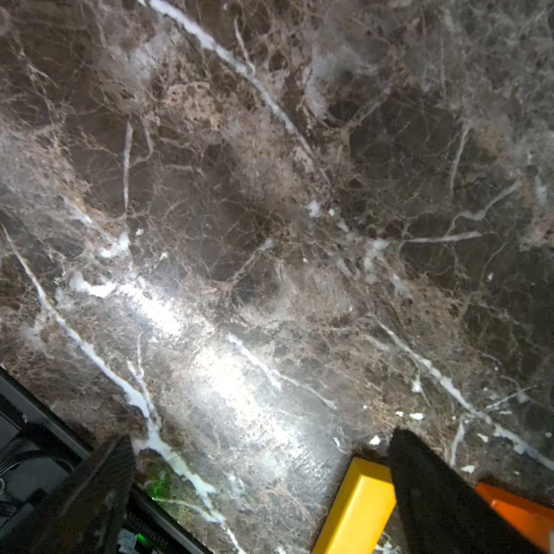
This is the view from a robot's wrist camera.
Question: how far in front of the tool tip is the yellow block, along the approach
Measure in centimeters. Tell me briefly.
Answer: 4.7 cm from the fingertips.

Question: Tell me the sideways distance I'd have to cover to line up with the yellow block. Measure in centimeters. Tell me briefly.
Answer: From here, 6.6 cm to the right.

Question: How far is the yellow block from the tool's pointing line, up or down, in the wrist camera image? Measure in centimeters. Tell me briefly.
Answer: Estimate: 11.9 cm down.

